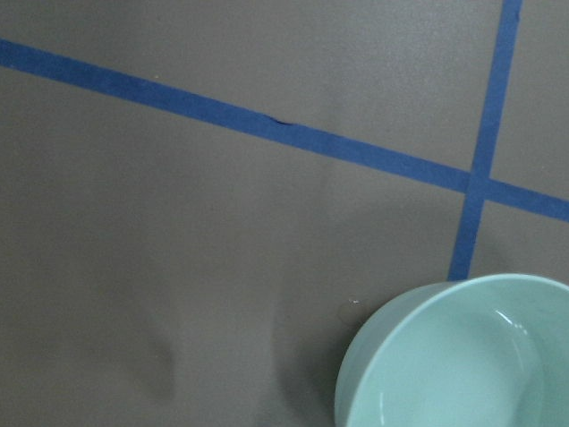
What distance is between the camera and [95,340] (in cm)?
16.3

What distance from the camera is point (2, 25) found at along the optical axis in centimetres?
15.8

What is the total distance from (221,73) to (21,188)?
90 millimetres

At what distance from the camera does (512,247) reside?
0.631 ft

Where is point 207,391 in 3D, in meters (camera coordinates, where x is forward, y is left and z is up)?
(0.170, 0.032, -0.073)

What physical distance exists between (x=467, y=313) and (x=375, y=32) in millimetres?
129

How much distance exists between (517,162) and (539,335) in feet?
0.254

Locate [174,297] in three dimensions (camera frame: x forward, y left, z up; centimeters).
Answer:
(16.8, 4.5, -3.4)

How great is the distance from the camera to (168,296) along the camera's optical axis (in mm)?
168

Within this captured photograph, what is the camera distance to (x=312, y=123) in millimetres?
177

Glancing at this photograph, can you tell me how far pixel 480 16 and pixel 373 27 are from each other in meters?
0.052

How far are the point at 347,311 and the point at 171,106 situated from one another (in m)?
0.113

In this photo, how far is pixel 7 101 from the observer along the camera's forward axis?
15.9cm

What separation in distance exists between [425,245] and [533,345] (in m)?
0.064

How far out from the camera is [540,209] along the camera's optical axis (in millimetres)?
195

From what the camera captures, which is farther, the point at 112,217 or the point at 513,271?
the point at 513,271

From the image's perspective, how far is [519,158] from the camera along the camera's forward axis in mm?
193

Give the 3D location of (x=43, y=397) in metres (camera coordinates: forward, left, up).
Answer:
(0.160, 0.094, -0.071)

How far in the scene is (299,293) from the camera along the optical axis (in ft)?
0.578

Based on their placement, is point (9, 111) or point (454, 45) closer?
point (9, 111)

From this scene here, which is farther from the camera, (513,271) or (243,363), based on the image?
(513,271)
